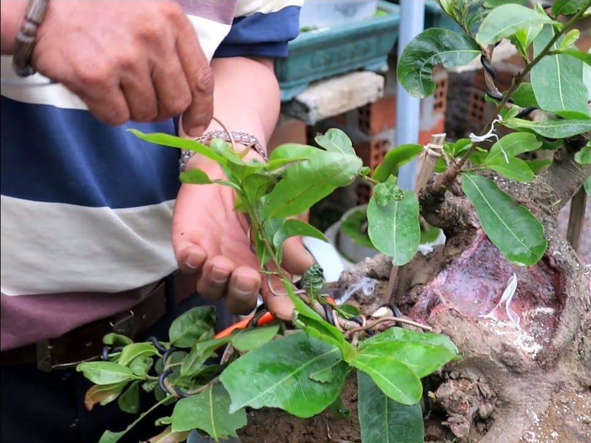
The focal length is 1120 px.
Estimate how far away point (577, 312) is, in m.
1.020
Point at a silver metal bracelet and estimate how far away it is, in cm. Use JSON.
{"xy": [228, 139], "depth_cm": 104.1}
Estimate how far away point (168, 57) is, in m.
0.806
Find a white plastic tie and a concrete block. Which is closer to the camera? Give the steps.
White plastic tie: at (506, 303), depth ≈ 100.7 cm
Concrete block: at (335, 96), depth ≈ 193.3 cm
Depths: 100.7 < 193.3
Closer to the camera: white plastic tie
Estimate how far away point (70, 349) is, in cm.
112.9
